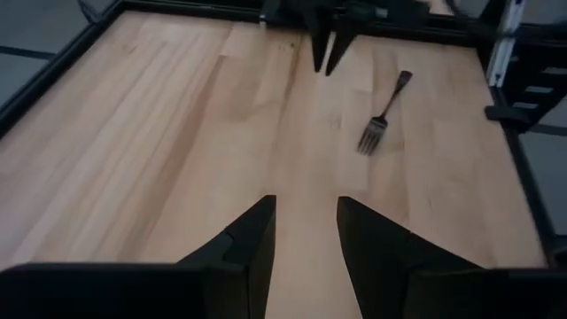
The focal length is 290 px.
Find the depth of the surface at 419,257. Give it in centimetres. Round it. Don't use digits. Answer: six centimetres
Find the depth of the surface at 160,95. Give it in centimetres. Round it. Don't use digits. Answer: forty-six centimetres
Find the depth of the surface at 282,31. Give it in centimetres. Round it. Don't use digits. Answer: fifty-seven centimetres
Find the depth of the surface at 91,163. Give it in centimetres. Round it. Don't use digits. Answer: thirty-nine centimetres
